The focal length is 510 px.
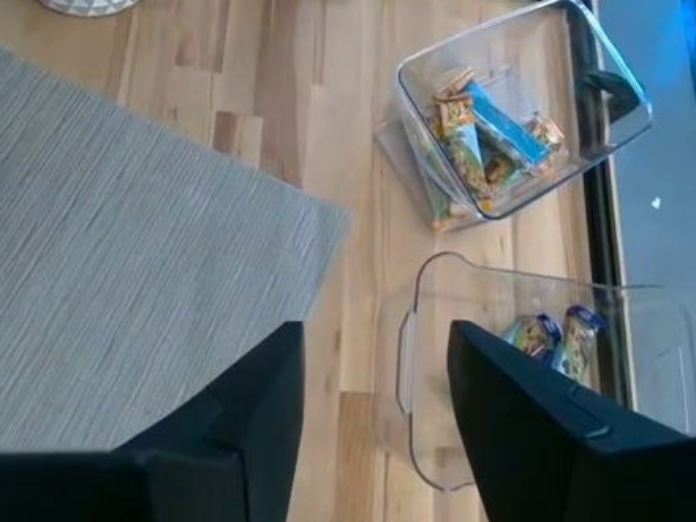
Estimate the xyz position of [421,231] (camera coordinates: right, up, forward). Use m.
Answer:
(0.073, 0.029, 0.513)

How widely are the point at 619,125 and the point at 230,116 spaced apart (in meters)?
0.408

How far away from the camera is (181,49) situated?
0.483 m

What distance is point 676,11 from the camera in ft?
6.733

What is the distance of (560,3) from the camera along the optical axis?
24.74 inches

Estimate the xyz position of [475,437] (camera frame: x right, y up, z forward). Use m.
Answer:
(0.022, -0.031, 0.091)

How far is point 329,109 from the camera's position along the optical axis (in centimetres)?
51.4

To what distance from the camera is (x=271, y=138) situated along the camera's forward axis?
0.489m

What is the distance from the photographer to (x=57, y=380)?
1.284 feet

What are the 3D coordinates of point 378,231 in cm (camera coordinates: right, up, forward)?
(3.0, 2.8, 50.0)

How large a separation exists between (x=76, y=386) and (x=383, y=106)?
385 millimetres

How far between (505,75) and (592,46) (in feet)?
0.416

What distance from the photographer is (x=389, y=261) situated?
49.7 centimetres

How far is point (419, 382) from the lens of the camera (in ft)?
1.573

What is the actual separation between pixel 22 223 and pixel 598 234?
559 millimetres

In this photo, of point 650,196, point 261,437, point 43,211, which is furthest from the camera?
point 650,196

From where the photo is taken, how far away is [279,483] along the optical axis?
0.268 feet

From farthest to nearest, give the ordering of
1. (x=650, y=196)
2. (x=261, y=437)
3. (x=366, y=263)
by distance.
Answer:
(x=650, y=196) > (x=366, y=263) > (x=261, y=437)

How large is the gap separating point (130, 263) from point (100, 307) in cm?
4.3

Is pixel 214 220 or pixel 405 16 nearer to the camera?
pixel 214 220

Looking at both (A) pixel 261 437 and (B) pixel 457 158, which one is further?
(B) pixel 457 158

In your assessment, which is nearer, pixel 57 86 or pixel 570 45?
pixel 57 86

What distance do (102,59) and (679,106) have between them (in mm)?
2120
